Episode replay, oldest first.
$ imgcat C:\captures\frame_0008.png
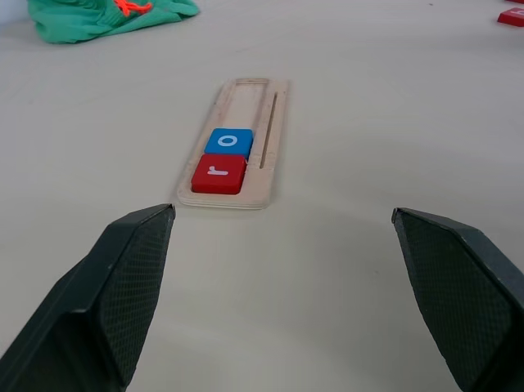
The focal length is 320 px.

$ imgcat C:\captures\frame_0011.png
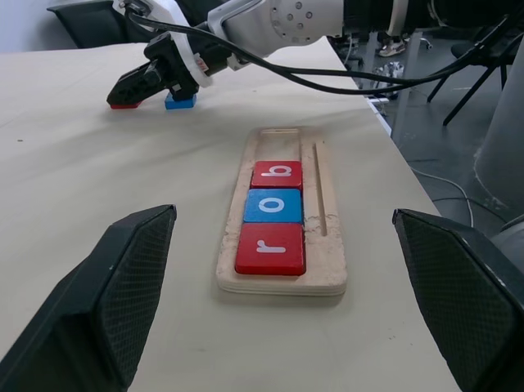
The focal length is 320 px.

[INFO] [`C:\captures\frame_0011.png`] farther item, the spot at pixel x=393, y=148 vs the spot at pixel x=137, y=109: the spot at pixel x=137, y=109
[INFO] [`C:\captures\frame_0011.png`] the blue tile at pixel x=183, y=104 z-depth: 31.4 cm
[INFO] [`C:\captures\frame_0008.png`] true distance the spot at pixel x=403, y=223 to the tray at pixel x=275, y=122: 19.8 cm
